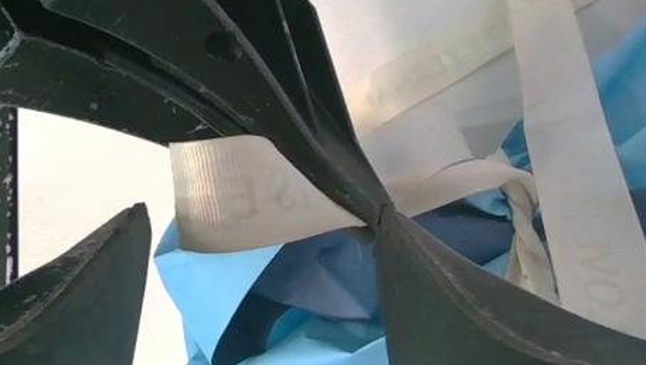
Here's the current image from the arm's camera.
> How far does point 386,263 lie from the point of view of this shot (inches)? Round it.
5
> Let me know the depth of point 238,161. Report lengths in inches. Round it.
6
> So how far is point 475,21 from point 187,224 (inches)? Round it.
8
